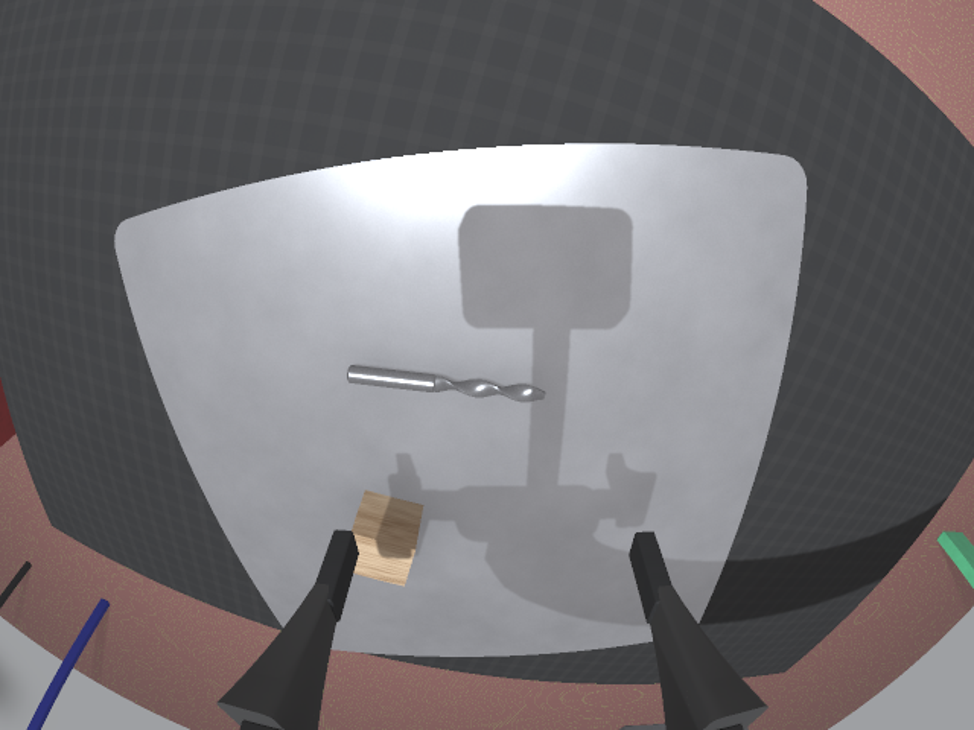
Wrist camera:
Determine the left-right offset of the cube from the fingertips. Report lengths in meters. Count left as positive.
+0.053
Looking at the image, is the drill bit situated on the gripper's left or right?
left
What distance is point (20,382) from the camera at? Report lengths in meters.
0.217
